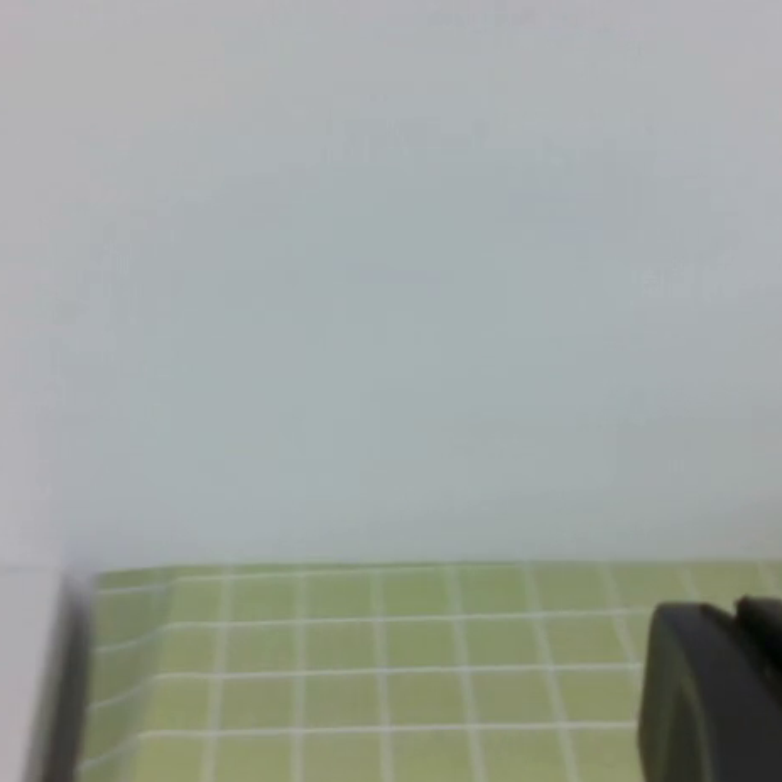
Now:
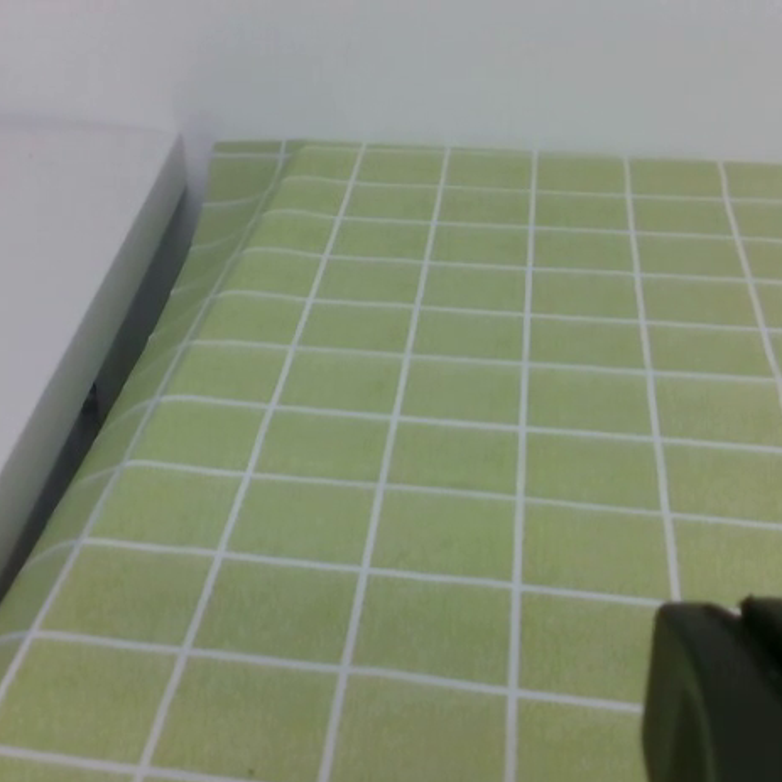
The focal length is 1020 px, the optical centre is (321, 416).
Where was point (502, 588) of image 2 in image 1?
out of view
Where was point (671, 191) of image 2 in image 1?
[466, 674]
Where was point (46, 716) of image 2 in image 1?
out of view
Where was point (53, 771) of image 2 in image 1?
out of view
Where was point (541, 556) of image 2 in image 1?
out of view
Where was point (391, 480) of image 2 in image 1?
out of view
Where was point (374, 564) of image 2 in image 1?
out of view
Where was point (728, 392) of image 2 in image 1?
out of view
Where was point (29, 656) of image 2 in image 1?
out of view
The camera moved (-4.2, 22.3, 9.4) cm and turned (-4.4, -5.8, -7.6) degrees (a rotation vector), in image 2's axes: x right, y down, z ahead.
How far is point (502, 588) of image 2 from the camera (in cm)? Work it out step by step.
Same point in image 1: out of view, so can't triangulate
Estimated depth ≈ 29.5 cm
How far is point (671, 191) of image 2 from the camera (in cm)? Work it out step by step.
Same point in image 1: (466, 674)
Lens distortion: small
With the camera's turn undone = (466, 674) rotated by (4.4, 5.8, 7.6) degrees = (539, 620)
Shift in y = 620 − 191 = 429 px
Pixels from centre = 620 − 416 = 204 px
Depth = (focal length × move down − pixels from centre × move ahead) / shift = (1020 × 22.3 − 204 × 9.4) / 429 = (22746 − 1917.6) / 429 = 20828.4 / 429 = 48.6 cm
